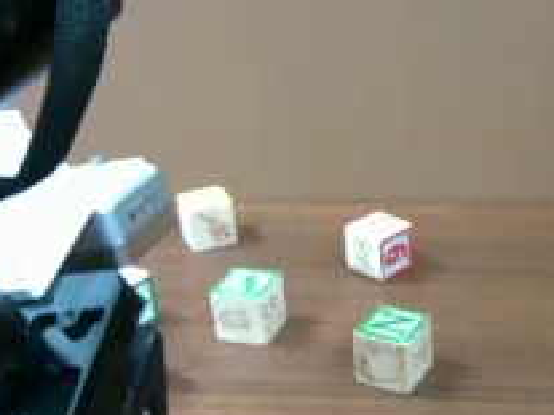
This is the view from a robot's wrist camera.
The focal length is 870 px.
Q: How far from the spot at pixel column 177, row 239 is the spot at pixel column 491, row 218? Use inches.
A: My estimate is 8.4 in.
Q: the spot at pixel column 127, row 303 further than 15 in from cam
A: No.
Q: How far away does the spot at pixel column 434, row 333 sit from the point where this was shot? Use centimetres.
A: About 47.0 cm from the camera.
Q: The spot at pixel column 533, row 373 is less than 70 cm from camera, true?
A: Yes.
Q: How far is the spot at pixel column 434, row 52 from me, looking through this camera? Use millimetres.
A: It's roughly 591 mm from the lens.
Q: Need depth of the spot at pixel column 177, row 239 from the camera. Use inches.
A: 24.1 in.
